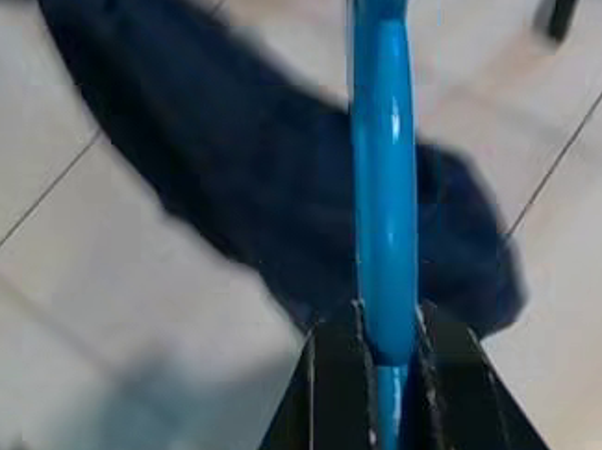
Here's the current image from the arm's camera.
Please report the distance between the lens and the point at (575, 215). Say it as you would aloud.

ninety centimetres

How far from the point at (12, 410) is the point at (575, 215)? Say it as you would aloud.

seventy-two centimetres

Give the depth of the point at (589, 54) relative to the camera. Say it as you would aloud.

ninety-nine centimetres

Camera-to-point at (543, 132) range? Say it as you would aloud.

ninety-five centimetres

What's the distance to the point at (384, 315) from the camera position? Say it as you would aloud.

nine centimetres

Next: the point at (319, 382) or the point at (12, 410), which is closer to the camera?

the point at (319, 382)

